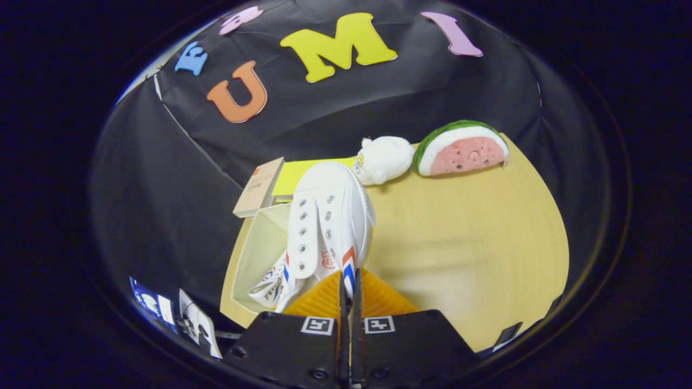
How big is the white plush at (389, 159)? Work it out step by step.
Actual span ~ 16.7 cm
Edge pixels: (354, 161), (412, 159)
Apparent span = sqrt((412 - 354)**2 + (161 - 159)**2) = 58 px
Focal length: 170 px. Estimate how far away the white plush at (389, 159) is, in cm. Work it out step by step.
Distance from the camera = focal length * actual span / apparent span = 170 * 16.7 / 58 = 48.9 cm
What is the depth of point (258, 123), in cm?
62.0
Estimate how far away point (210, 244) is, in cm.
73.9
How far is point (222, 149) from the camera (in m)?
0.705
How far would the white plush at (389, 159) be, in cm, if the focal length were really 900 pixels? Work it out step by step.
Distance from the camera = focal length * actual span / apparent span = 900 * 16.7 / 58 = 259.1 cm
